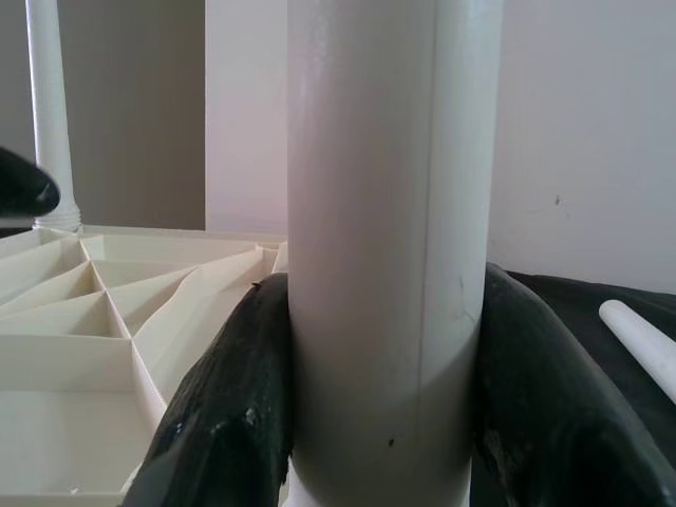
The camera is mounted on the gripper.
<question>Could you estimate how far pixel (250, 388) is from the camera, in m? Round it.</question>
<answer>~0.06 m</answer>
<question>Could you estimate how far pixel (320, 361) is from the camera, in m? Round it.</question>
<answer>~0.07 m</answer>
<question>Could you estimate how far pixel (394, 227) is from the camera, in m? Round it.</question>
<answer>~0.06 m</answer>
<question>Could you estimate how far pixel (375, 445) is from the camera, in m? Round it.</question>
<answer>~0.07 m</answer>
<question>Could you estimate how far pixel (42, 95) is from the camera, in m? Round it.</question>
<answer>~0.50 m</answer>
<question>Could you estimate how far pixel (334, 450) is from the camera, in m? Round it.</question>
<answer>~0.07 m</answer>
